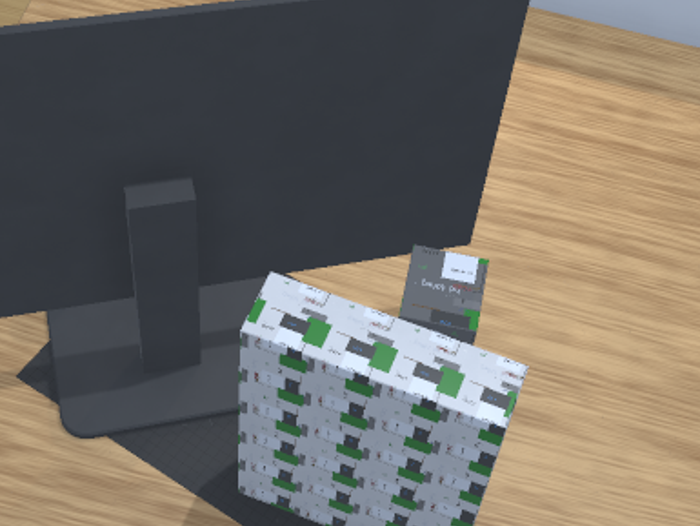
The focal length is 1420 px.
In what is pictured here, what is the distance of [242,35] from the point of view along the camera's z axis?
105.5 cm

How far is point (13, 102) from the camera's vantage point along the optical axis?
1061 mm

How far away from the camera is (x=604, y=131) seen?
1603 mm

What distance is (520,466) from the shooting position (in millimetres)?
1364

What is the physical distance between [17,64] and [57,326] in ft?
1.407

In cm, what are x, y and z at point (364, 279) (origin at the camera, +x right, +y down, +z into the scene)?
(1.5, 1.7, 147.0)

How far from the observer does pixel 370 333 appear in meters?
1.094

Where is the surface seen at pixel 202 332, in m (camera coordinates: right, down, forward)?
(-0.144, 0.068, 1.410)

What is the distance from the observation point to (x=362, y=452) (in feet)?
3.846

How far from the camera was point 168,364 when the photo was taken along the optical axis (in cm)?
137.7

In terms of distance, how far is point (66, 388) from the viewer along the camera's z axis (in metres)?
1.366

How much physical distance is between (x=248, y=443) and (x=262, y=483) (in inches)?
2.75

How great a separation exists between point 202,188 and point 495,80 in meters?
0.260

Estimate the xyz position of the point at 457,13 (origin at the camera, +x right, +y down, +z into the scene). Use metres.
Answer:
(0.082, -0.191, 1.088)

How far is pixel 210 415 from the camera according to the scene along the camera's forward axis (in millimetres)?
1365
